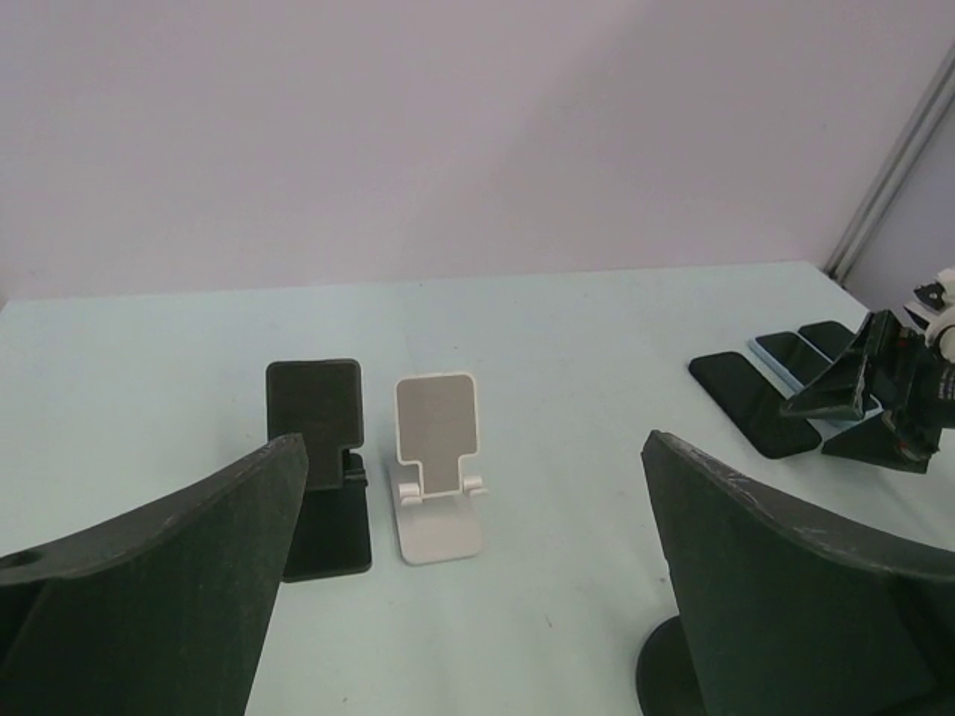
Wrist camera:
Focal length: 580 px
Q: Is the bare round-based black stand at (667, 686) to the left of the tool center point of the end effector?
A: No.
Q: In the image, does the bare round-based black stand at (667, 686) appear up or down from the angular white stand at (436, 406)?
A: Down.
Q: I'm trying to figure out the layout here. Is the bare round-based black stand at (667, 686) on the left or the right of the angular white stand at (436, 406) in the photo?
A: Right.
